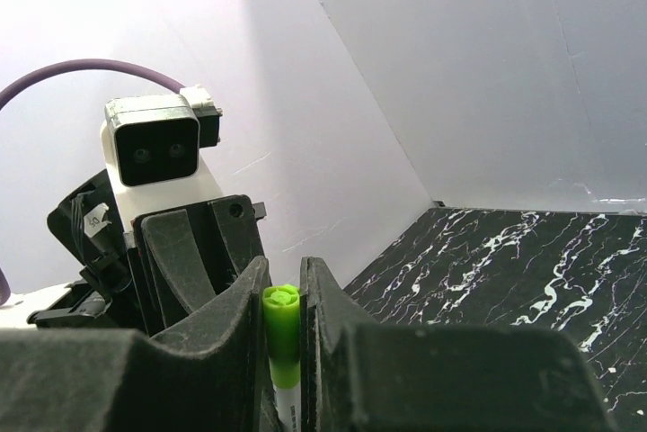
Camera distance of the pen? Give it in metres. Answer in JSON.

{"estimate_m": 0.117}

